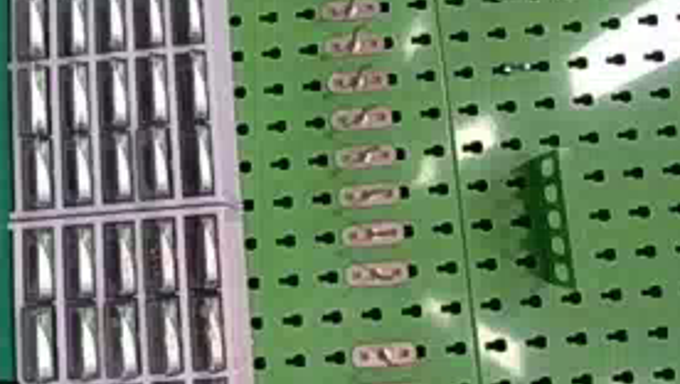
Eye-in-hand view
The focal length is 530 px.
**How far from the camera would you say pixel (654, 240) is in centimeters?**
70.4 centimeters

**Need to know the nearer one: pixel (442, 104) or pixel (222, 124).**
pixel (222, 124)

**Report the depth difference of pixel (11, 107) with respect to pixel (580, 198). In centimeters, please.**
-18.0 centimeters

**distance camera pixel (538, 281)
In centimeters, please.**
69.2 centimeters

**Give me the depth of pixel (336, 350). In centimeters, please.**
67.1 centimeters

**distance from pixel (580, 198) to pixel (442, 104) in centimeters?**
20.9 centimeters

